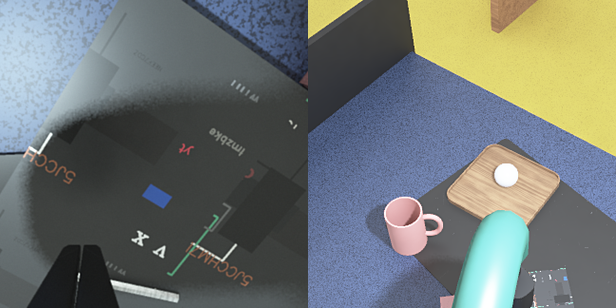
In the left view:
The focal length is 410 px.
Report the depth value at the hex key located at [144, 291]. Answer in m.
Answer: 0.144 m
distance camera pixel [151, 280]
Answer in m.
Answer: 0.147 m
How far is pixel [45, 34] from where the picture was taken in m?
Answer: 0.131 m
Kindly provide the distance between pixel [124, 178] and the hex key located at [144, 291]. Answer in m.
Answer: 0.043 m
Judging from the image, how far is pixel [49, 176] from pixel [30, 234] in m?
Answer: 0.022 m
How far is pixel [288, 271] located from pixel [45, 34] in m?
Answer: 0.118 m
